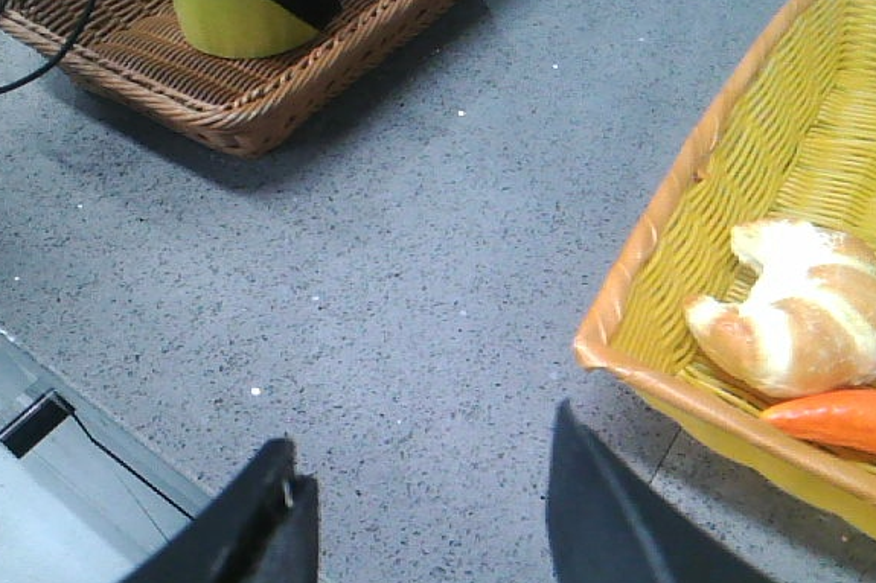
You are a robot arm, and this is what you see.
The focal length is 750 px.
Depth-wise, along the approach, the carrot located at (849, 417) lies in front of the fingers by 169 millimeters.
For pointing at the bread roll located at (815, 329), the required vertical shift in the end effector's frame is down.
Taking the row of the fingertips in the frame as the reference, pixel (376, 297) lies above it.
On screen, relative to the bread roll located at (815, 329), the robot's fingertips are lower.
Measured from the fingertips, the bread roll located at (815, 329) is 254 millimeters away.
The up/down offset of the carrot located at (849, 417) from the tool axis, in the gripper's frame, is 87 millimeters down.
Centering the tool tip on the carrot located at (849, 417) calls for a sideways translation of 171 millimeters to the right.
